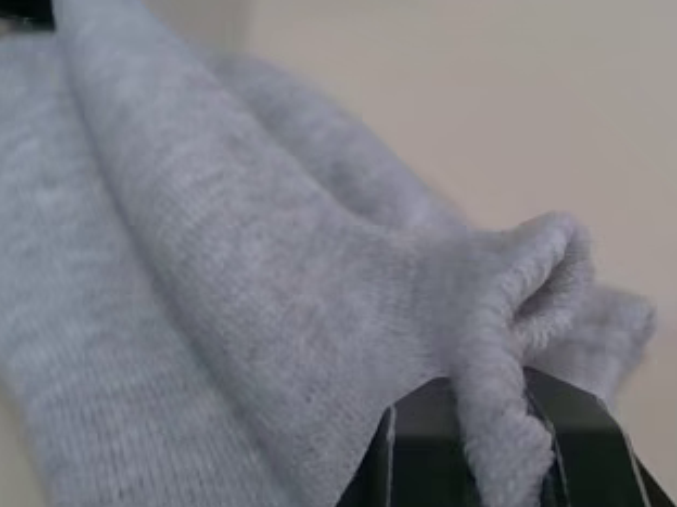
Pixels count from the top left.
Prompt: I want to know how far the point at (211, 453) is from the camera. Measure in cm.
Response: 11.3 cm

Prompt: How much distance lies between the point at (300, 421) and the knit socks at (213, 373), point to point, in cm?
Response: 2.2 cm

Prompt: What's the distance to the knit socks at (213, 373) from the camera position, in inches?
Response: 4.7 in

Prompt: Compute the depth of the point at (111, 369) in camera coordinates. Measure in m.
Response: 0.129 m

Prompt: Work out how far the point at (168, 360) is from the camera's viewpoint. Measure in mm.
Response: 127 mm

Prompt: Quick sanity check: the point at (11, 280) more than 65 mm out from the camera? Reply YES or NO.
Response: YES

